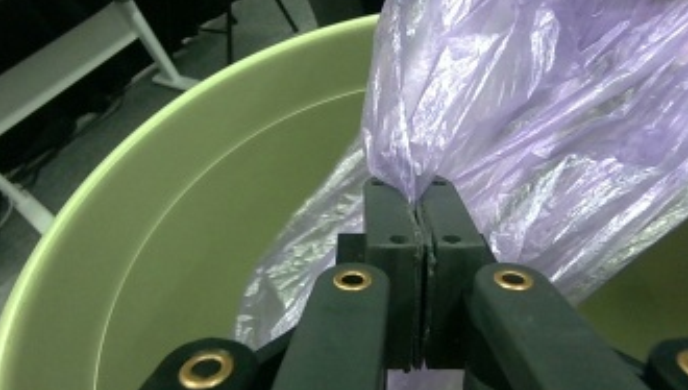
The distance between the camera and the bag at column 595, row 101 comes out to 125 millimetres.
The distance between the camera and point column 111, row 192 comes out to 173 millimetres.
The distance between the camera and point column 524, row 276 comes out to 72 millimetres.
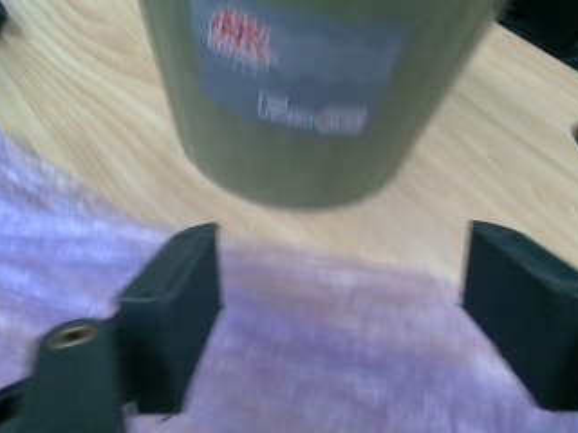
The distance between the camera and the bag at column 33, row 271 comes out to 187 millimetres.
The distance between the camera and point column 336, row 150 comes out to 191 millimetres.
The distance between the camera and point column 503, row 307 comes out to 82 millimetres.
